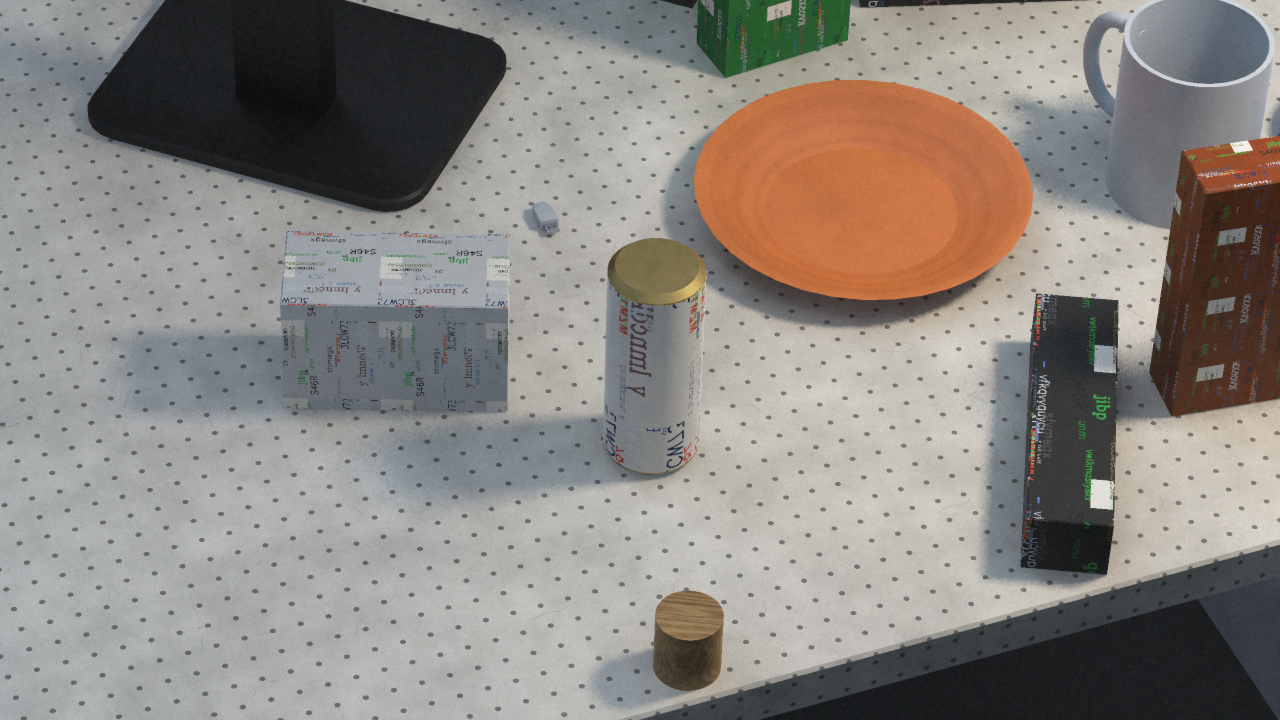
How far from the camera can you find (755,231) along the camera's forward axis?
2431 mm

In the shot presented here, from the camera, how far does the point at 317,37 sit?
2.452m

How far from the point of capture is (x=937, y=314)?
2395 mm

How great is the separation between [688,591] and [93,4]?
0.649 m

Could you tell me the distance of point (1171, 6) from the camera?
244.5cm

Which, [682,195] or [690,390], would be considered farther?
[682,195]

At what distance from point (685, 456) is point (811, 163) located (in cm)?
27.2

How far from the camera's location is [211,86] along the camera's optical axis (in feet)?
8.253

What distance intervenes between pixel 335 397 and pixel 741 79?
0.380 metres

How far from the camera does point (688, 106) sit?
252.8cm

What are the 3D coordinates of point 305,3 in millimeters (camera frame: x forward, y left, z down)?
(2436, 196, -209)

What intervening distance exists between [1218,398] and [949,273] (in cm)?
17.5

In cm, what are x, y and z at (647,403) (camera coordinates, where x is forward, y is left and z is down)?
(225.1, -0.4, 2.4)

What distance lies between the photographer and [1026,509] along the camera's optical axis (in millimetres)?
2229

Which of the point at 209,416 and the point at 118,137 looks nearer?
the point at 209,416

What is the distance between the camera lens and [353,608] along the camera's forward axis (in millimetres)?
2213
